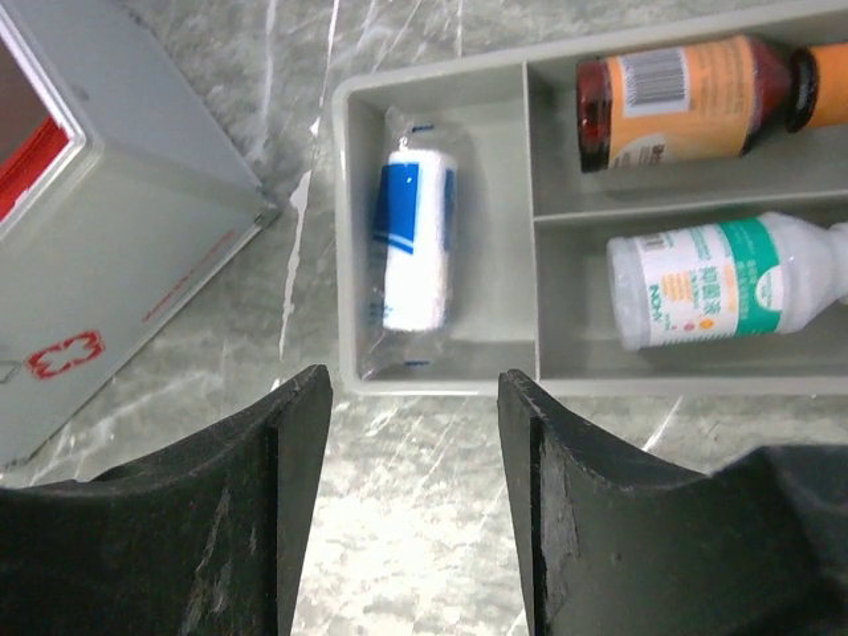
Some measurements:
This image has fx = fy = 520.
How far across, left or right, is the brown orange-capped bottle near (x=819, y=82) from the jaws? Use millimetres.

140 millimetres right.

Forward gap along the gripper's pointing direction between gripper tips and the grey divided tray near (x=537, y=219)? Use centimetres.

8.3 centimetres.

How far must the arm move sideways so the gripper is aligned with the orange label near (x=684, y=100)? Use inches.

3.7 inches right.

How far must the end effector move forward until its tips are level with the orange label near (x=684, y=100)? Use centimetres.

9.8 centimetres.

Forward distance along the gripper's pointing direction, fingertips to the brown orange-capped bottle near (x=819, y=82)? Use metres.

0.099 metres.

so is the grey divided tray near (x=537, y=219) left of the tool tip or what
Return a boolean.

False

